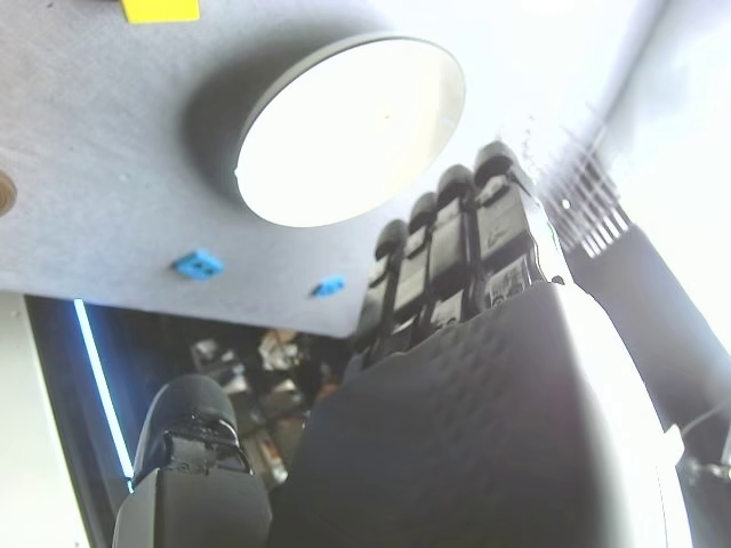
> Work out how far pixel (464, 147) is from the camera's viewpoint. Give it in cm. Return JSON.
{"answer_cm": 41}
> How far does the camera sit from pixel (393, 119)? Give it in cm. Return JSON.
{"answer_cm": 31}
> From this vantage point, how far off is pixel (105, 93)? Give it in cm. Return JSON.
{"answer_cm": 19}
> I'd like the distance from the camera to pixel (129, 51). Give it in cm. Return JSON.
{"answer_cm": 18}
